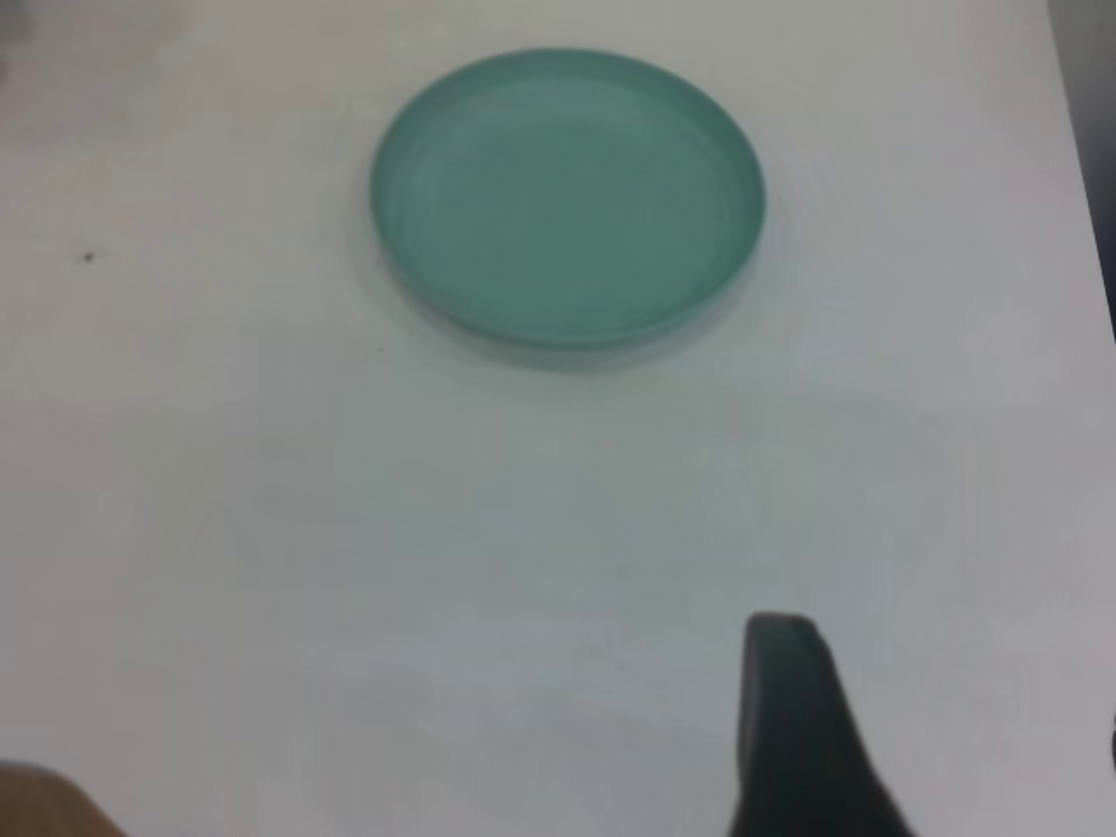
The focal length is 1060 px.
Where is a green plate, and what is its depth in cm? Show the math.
Position in the image: (569, 190)
Opposite edges: (372, 199), (764, 199)
Span in the image = 764 - 372 = 392 px
Physical span ~ 20.0 cm
Distance from the camera = focal length * physical span / span in the image = 1060 * 20.0 / 392 = 54.1 cm
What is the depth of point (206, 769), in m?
0.412
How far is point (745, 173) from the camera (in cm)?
55.8
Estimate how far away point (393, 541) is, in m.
0.462
